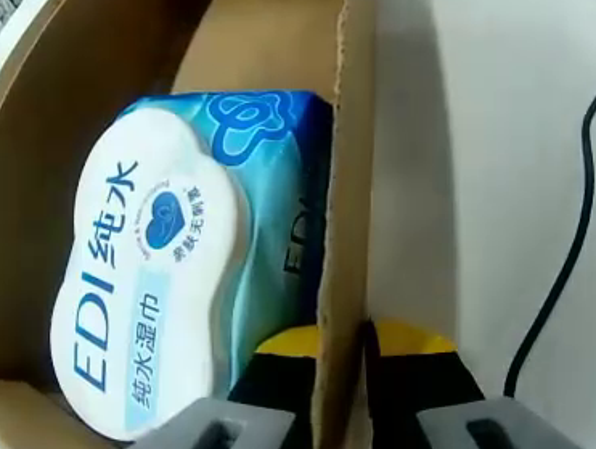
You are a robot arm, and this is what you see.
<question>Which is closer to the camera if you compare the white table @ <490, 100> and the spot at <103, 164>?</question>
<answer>The spot at <103, 164>.</answer>
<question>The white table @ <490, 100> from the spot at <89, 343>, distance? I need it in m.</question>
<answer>0.188 m.</answer>
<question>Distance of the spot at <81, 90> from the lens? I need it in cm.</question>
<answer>14.2 cm.</answer>
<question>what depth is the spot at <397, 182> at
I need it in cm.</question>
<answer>13.6 cm.</answer>
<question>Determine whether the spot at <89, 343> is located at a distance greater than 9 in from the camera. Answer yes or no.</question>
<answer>No.</answer>
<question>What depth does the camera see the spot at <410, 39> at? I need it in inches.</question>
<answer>6.0 in.</answer>
